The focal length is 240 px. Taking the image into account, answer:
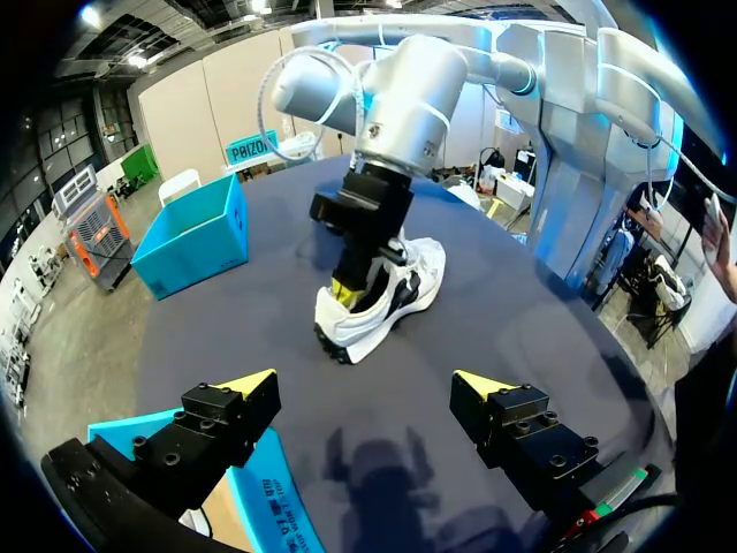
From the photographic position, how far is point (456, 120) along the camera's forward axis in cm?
218.8

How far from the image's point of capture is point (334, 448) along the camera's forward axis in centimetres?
26.6

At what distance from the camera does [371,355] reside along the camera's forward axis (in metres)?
0.365

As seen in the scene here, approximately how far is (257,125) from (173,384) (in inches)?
94.46

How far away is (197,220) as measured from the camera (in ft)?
2.369

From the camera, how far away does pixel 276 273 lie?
51.3cm

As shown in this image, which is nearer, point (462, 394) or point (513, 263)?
point (462, 394)

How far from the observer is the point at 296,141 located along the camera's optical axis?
1659 mm

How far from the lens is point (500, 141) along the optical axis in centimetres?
236.5

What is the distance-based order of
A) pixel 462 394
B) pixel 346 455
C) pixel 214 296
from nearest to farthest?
1. pixel 462 394
2. pixel 346 455
3. pixel 214 296

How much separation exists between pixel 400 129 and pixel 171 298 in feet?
2.096

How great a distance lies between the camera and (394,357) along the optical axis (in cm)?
35.8

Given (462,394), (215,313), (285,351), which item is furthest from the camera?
(215,313)

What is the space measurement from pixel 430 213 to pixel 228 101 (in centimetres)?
237.4

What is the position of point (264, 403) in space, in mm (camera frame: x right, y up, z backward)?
(-44, -52, -89)

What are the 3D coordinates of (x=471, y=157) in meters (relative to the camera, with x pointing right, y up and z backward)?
(1.339, 1.593, -2.607)

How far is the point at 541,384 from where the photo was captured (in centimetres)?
28.8

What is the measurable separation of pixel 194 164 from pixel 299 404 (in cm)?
262.8

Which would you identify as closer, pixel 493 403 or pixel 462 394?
pixel 493 403

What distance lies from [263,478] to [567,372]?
466 millimetres

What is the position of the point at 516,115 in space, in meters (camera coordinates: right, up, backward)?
(0.480, 0.533, -0.532)

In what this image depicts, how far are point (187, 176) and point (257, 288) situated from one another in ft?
7.089

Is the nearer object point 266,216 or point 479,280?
point 479,280
